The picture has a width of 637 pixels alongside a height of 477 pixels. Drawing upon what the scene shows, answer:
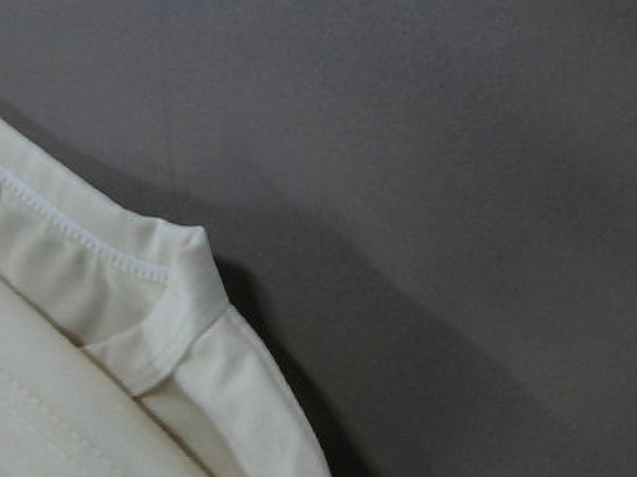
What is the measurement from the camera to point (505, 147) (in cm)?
17.1

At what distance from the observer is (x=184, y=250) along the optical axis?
17.5cm

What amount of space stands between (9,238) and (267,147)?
3.22 inches

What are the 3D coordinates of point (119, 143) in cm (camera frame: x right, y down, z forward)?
(-5.7, -2.7, 19.6)

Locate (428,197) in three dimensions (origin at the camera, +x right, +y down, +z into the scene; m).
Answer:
(0.027, -0.010, 0.175)

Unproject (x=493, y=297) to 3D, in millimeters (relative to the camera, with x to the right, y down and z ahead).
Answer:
(42, 14, 172)

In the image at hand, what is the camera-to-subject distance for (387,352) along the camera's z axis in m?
0.18

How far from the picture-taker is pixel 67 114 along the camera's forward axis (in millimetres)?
199

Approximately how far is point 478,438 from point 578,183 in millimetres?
65

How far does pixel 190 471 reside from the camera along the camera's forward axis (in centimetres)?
17.0

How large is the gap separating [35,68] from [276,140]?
0.08 m

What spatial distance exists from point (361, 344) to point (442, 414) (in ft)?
0.08

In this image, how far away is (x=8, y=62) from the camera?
0.20 meters

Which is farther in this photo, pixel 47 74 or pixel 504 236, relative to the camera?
pixel 47 74

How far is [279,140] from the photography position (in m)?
0.18

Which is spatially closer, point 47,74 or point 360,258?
point 360,258

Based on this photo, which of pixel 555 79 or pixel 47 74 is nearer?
pixel 555 79

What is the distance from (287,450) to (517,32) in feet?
0.37

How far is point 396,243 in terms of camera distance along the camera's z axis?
177 mm

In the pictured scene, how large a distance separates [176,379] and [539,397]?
0.288 ft

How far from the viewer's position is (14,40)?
202 mm
